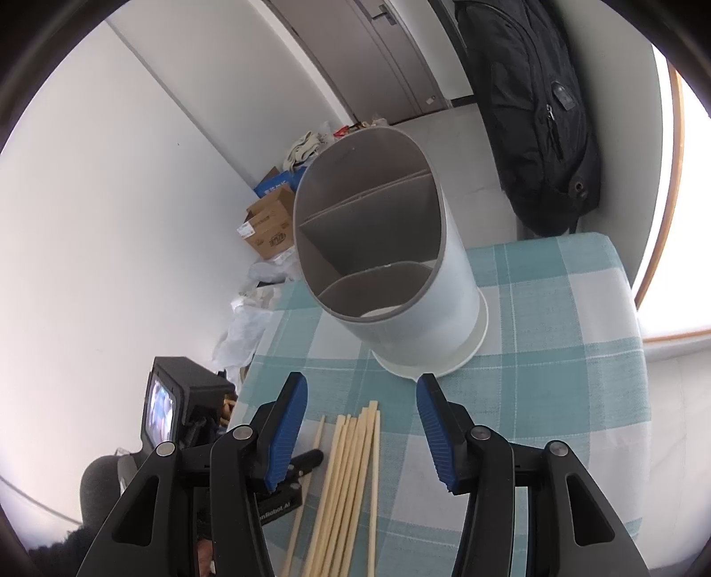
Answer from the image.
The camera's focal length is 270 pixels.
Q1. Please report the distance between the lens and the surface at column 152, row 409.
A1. Maybe 137 mm.

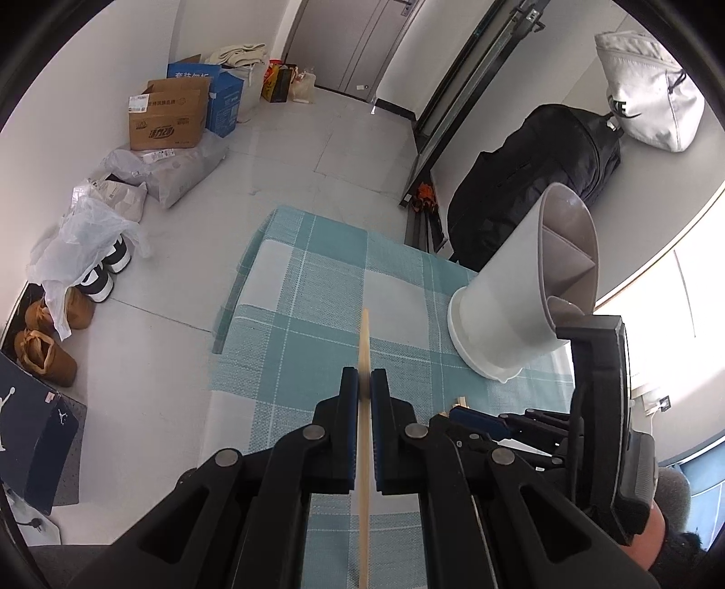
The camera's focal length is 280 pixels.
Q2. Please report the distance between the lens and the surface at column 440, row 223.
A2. Maybe 1024 mm.

